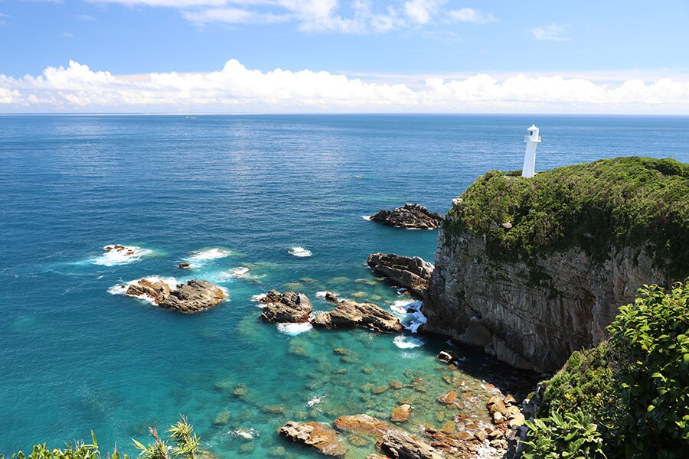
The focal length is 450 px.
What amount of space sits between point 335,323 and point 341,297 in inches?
293

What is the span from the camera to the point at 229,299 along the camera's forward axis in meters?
65.2

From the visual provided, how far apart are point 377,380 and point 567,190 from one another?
30.4 meters

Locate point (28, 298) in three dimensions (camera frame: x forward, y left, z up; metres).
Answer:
(64.12, 44.87, -9.84)

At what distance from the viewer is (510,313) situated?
5147cm

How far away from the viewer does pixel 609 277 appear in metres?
42.9

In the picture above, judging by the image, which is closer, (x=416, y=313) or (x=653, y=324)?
(x=653, y=324)

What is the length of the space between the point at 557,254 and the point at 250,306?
39887 mm

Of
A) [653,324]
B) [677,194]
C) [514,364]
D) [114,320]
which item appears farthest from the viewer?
[114,320]

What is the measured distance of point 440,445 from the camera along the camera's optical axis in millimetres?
37969

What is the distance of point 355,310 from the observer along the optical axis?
59.3m

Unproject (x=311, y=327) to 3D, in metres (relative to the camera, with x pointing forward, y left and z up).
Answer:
(58.34, 4.21, -12.72)

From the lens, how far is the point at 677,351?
1731cm

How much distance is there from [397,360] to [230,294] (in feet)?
92.1

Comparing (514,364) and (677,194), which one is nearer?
(677,194)

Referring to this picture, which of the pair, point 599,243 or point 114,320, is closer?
point 599,243

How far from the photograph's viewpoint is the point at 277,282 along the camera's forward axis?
70500 mm

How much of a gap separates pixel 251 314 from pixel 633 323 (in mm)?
49584

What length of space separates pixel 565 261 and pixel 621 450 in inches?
1234

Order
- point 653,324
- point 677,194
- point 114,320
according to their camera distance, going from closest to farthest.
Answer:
point 653,324 → point 677,194 → point 114,320

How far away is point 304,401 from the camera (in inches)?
1761

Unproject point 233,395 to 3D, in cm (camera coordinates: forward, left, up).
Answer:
(4566, 1127, -1677)

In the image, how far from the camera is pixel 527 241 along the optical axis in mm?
50781
